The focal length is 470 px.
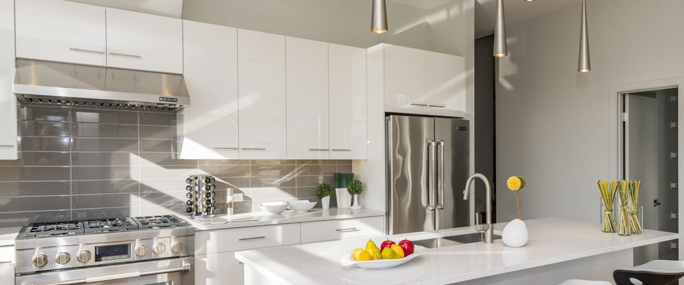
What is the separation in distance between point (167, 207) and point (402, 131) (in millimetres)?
1935

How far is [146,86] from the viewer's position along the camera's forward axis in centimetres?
304

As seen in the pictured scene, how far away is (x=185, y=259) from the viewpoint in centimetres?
300

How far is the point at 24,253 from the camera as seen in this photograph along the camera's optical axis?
2.55 meters

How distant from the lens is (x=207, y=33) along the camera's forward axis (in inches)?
133

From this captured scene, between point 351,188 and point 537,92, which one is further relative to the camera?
point 537,92

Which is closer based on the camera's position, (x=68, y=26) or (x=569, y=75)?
(x=68, y=26)

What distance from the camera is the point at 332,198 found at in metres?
4.28

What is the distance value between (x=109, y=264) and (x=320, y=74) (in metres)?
2.06

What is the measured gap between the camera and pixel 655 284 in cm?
228

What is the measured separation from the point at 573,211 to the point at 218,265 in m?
3.73

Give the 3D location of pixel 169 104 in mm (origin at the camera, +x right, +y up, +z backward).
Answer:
(-1136, 250, -3092)

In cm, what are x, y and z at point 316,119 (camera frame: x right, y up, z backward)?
(-21, 19, -384)

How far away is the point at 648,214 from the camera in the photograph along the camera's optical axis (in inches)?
175

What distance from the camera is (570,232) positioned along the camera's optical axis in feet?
9.30

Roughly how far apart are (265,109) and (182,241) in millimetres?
1167

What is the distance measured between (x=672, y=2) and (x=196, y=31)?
13.2ft

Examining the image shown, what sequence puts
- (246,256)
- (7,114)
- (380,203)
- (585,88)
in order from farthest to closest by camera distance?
(585,88) > (380,203) > (7,114) > (246,256)

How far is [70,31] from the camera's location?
294 cm

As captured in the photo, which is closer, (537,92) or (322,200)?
(322,200)

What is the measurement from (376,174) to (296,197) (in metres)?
0.74

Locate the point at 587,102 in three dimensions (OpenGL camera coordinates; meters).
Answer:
(2.52, 0.41, -4.80)

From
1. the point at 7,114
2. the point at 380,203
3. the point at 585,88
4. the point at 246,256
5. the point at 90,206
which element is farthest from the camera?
the point at 585,88
